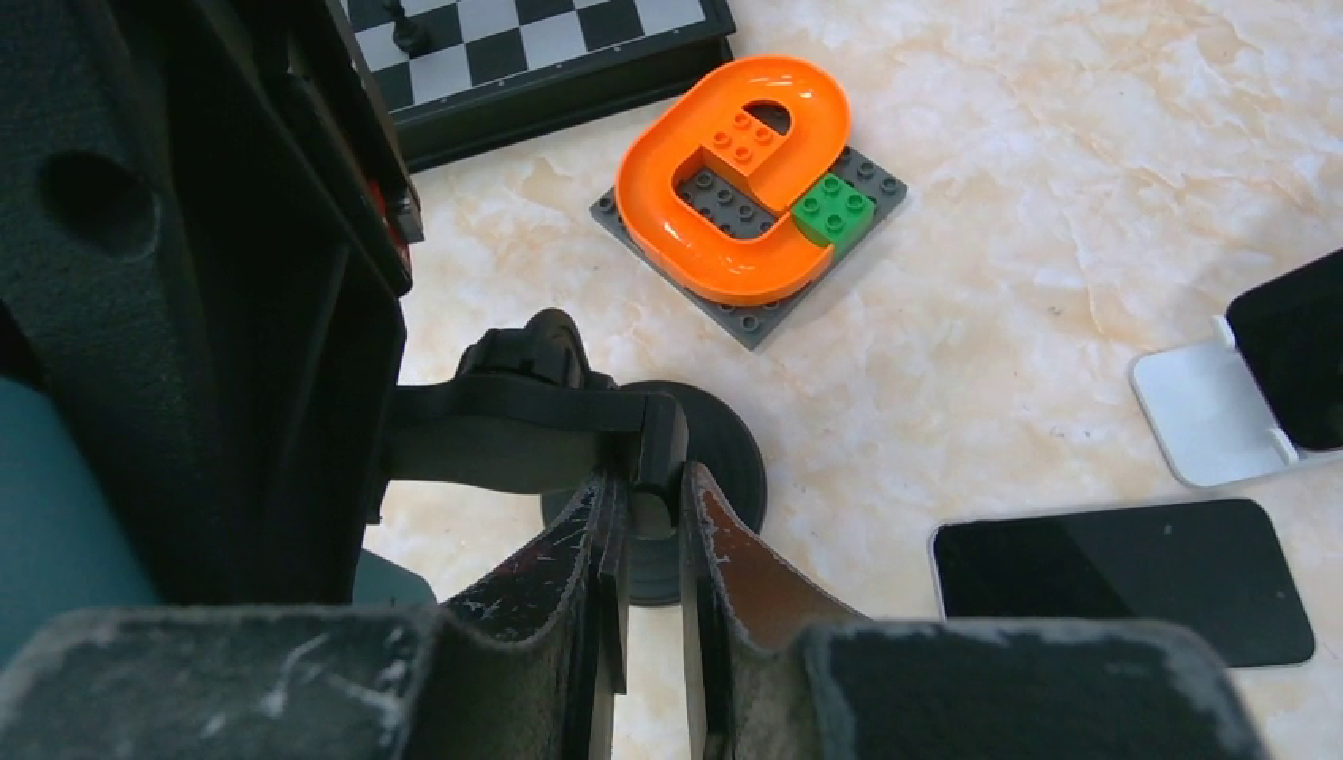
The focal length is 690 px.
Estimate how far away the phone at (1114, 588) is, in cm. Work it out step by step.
Physical size ≈ 14.6 cm
Edge pixels: (941, 597), (1291, 580)
Size in pixels = √((1291 - 941)² + (597 - 580)²) = 350 px
Distance = focal length · physical size / size in pixels = 690 · 14.6 / 350 = 28.8 cm
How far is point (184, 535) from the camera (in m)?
0.072
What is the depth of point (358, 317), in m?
0.118
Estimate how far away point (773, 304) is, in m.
0.363
